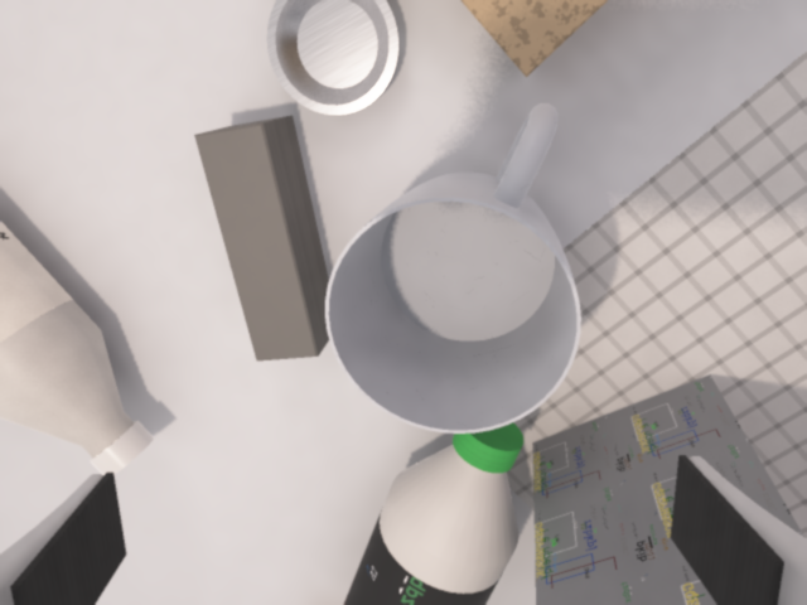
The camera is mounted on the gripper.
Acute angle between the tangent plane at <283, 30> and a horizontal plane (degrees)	52
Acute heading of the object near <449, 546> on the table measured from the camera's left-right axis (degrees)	72
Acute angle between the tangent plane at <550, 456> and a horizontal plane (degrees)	90
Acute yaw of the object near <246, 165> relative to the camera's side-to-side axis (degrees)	80
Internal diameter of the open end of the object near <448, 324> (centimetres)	9
